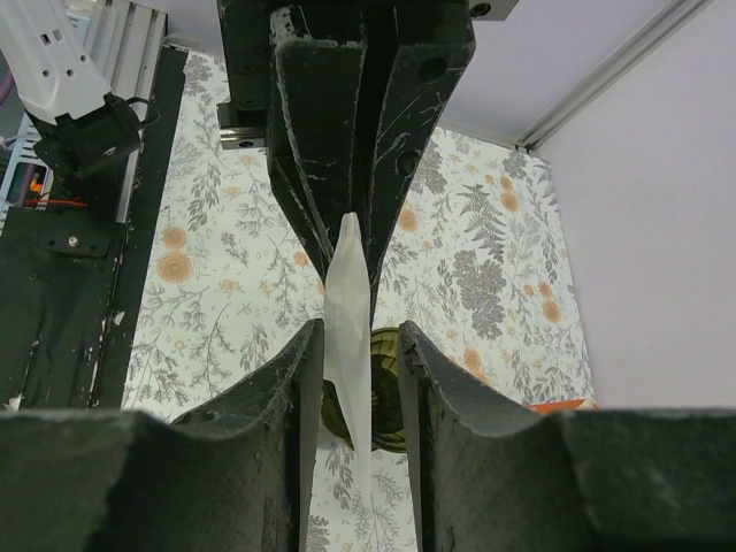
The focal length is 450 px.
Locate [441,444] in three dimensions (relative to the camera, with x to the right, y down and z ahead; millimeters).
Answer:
(12, 26, 70)

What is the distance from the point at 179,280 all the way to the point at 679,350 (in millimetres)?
694

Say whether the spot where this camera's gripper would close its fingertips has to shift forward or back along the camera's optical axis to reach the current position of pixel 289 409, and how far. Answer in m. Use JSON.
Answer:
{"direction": "back", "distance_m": 0.066}

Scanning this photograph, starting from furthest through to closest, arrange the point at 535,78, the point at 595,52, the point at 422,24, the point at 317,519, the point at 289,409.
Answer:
the point at 535,78
the point at 595,52
the point at 317,519
the point at 422,24
the point at 289,409

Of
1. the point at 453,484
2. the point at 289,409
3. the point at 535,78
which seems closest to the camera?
the point at 453,484

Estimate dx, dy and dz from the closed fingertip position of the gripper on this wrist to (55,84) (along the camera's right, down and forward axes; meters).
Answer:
(-0.266, -0.184, 0.235)

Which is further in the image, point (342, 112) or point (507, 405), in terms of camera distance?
point (342, 112)

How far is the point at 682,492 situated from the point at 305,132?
11.6 centimetres

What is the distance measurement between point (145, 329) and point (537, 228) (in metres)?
0.682

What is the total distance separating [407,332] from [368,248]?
0.043 m

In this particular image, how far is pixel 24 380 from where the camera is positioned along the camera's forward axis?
44.6 centimetres

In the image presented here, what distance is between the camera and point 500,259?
0.777 m

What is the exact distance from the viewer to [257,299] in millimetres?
578

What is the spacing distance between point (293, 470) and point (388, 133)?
0.310 feet

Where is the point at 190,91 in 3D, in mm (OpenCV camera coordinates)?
(-255, -270, 648)

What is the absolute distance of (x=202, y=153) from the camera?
2.038 ft

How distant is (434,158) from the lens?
0.801 m

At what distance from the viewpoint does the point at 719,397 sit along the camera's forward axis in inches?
23.30

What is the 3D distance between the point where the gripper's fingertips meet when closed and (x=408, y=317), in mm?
515

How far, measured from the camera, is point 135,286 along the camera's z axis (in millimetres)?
528

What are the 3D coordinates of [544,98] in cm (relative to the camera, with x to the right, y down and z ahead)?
(34.4, -34.6, 86.3)

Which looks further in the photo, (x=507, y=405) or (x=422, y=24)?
(x=422, y=24)

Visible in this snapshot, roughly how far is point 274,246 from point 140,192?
181mm

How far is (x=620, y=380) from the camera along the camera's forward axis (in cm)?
72.3

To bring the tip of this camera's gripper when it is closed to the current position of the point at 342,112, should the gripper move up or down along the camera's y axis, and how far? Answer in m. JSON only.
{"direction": "up", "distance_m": 0.062}

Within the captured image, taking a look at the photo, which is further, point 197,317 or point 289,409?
point 197,317

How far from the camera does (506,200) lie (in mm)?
837
